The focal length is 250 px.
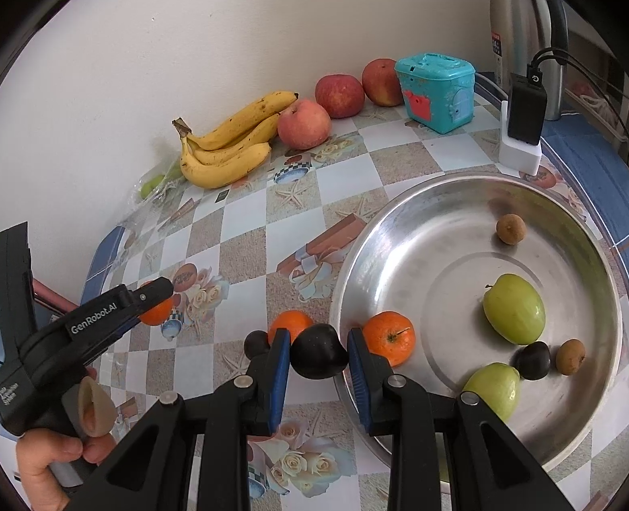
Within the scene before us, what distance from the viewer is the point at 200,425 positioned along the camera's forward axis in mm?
59

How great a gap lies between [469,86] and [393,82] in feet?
0.375

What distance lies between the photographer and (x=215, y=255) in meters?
0.283

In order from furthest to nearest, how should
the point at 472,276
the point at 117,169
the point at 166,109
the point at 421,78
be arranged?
the point at 117,169 → the point at 166,109 → the point at 421,78 → the point at 472,276

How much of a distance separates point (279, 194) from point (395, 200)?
0.495 ft

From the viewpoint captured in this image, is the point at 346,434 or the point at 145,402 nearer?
the point at 346,434

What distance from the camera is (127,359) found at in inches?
10.65

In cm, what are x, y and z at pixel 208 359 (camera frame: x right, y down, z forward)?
(-10.8, 10.3, 21.8)

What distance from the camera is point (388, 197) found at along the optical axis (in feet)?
0.743

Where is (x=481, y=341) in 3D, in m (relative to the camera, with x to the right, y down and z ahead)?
(0.119, 0.059, 0.138)

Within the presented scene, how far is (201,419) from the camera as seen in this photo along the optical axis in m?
0.058

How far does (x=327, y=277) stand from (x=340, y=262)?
0.057ft

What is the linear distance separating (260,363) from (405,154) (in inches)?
10.01

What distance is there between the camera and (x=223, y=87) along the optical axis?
1.119ft

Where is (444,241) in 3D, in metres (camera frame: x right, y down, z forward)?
(0.107, -0.013, 0.184)

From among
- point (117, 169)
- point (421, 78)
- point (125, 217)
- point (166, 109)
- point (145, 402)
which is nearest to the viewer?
point (421, 78)

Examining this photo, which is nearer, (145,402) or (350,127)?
(145,402)

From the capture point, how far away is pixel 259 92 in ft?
1.179

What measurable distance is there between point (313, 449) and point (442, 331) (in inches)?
5.16

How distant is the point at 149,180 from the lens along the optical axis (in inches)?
17.90

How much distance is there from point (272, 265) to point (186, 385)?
162 mm

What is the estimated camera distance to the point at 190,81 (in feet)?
1.042

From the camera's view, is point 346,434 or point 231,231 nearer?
point 346,434
